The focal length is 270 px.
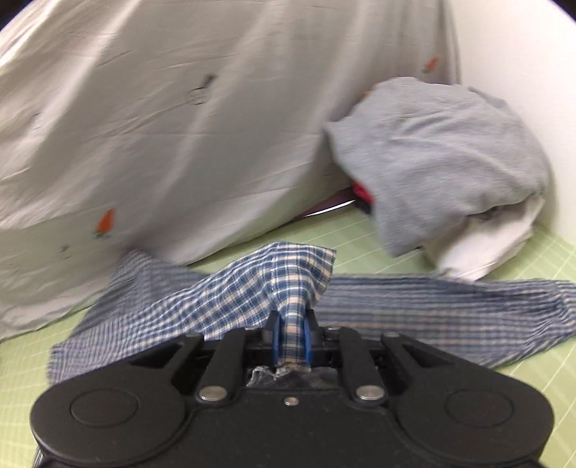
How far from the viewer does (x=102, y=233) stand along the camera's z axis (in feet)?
1.311

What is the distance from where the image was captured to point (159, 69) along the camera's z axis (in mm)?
285

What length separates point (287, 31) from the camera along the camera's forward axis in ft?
1.013

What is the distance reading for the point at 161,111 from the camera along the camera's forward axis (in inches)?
12.77

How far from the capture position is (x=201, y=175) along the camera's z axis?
410 mm

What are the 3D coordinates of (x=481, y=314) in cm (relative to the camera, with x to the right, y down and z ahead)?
(22.1, 7.7, 25.4)

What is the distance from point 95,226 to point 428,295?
1.765 ft

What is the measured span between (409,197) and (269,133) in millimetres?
246

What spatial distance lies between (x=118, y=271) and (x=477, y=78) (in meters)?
0.801

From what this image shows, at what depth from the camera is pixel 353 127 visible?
14.09 inches

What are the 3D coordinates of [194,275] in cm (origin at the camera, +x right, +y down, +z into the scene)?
(-16.0, 4.3, 41.2)

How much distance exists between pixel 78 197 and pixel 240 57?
1.135 ft

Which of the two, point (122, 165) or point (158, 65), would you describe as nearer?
point (158, 65)

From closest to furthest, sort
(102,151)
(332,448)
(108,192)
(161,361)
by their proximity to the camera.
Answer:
(332,448) < (161,361) < (102,151) < (108,192)

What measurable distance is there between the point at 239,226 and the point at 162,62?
31.3 cm

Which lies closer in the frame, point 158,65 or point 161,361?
point 161,361

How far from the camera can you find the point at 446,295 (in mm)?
293

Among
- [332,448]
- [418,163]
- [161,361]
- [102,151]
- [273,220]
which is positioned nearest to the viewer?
[332,448]

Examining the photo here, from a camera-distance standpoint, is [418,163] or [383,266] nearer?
[418,163]

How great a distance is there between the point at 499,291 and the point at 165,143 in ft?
1.656

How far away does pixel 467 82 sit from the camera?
38.9cm

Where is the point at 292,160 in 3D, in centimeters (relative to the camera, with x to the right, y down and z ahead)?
(-0.3, -15.1, 43.7)

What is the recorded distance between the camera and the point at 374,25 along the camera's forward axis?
1.061 feet
